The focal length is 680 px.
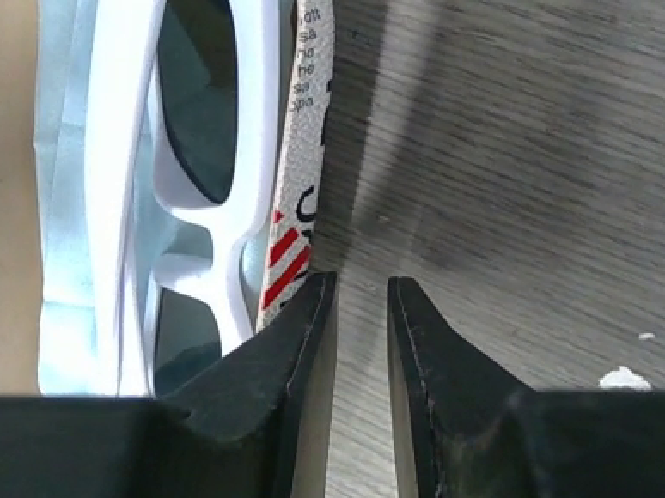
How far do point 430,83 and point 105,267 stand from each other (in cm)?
7.6

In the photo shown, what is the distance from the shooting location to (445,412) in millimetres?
75

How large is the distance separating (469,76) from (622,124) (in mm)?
31

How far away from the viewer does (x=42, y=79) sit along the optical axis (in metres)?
0.14

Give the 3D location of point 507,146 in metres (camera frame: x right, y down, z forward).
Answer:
(0.036, -0.021, 0.134)

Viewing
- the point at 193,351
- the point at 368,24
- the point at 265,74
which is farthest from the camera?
the point at 193,351

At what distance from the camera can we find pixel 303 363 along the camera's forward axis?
0.10 m

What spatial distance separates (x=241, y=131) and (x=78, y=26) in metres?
0.04

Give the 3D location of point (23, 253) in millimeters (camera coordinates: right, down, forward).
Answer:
(-71, 1, 158)

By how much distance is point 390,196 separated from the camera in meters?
0.15

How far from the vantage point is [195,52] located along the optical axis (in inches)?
5.15

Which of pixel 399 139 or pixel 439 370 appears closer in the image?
pixel 439 370

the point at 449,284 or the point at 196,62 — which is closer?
the point at 196,62

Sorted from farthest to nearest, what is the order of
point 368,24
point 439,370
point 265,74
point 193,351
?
point 193,351 → point 368,24 → point 265,74 → point 439,370

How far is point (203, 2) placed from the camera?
0.12 meters

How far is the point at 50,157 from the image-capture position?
0.15m

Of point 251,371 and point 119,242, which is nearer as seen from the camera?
point 251,371

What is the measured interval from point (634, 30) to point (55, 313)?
0.463 feet

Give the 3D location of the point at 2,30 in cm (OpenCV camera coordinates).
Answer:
(-6.4, -4.3, 13.2)

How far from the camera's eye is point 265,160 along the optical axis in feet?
0.41

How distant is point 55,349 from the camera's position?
0.17 metres
